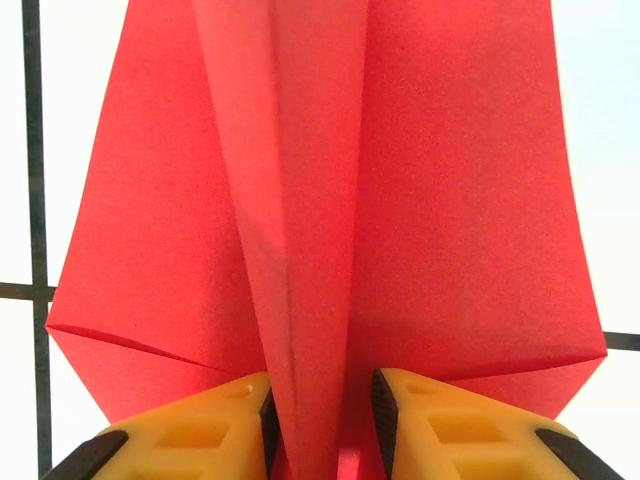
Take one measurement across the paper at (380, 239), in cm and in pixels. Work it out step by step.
True size ~ 11.3 cm
Endpoints: (73, 239), (579, 239)
Size in pixels = 579 - 73 = 506 px
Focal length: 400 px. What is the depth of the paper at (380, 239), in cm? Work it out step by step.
Distance from the camera = focal length * true size / size in pixels = 400 * 11.3 / 506 = 8.9 cm
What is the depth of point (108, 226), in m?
0.09
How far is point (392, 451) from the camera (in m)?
0.07
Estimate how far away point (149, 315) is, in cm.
9.0
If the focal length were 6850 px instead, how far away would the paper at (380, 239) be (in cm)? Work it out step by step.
Distance from the camera = focal length * true size / size in pixels = 6850 * 11.3 / 506 = 153.0 cm
